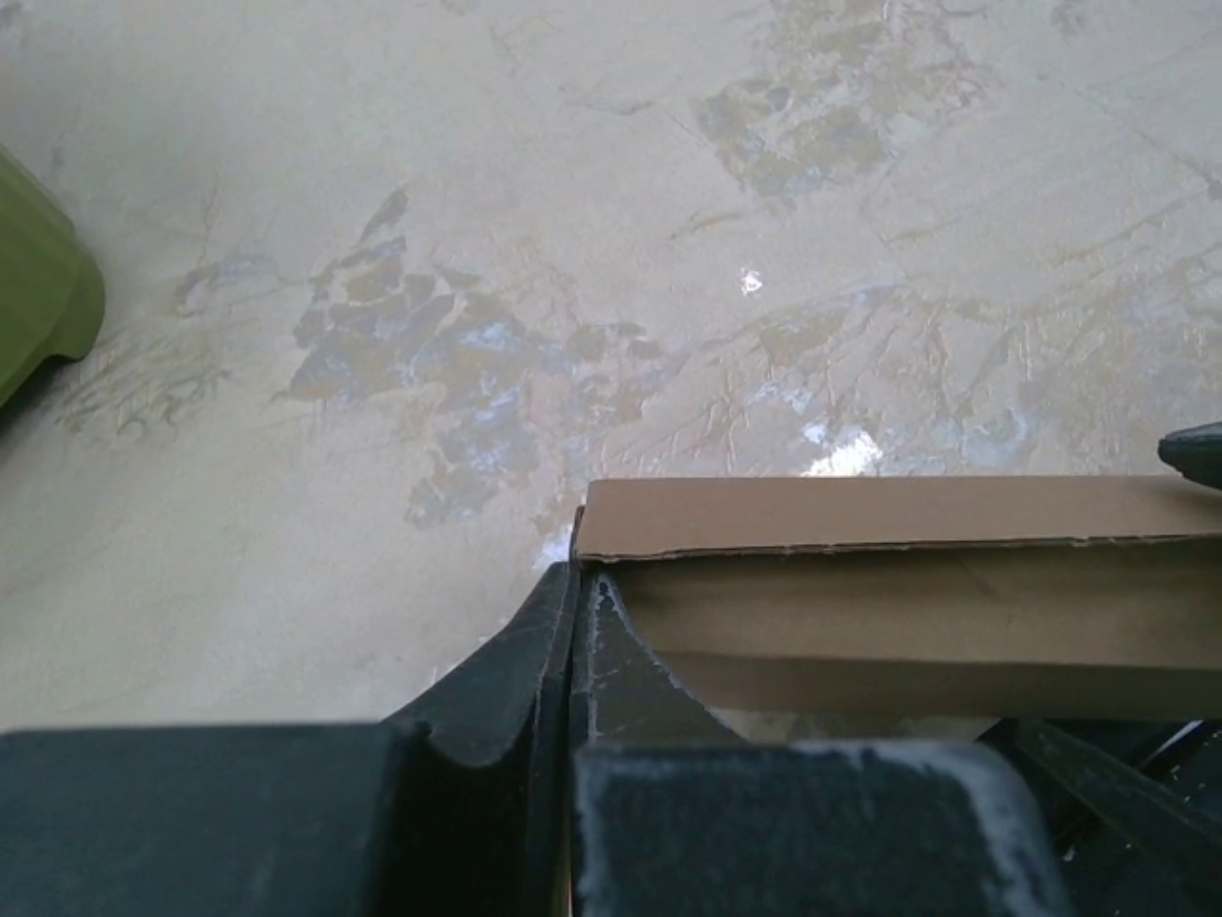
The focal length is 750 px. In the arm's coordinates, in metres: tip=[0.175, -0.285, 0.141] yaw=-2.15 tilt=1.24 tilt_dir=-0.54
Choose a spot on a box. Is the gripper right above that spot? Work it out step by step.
Box: at (961, 597)
Going straight down, the gripper lands at: (582, 587)
Error right in the picture ≈ 0.074 m
Error up in the picture ≈ -0.003 m
Picture right, in the arm's axes = (cos(yaw), sin(yaw)) = (cos(-2.15), sin(-2.15)) = (-0.547, -0.837)
Picture up, in the arm's axes = (-sin(yaw), cos(yaw)) = (0.837, -0.547)
Move = error right · picture right + error up · picture up = 0.074 · (-0.547, -0.837) + (-0.003) · (0.837, -0.547) = (-0.043, -0.060) m
New position = tip + move = (0.175, -0.285) + (-0.043, -0.060) = (0.132, -0.345) m
Length of the move = √((-0.043)² + (-0.060)²) = 0.074 m
Lined up (within 0.02 m)? 0.074 ≥ 0.02, so no
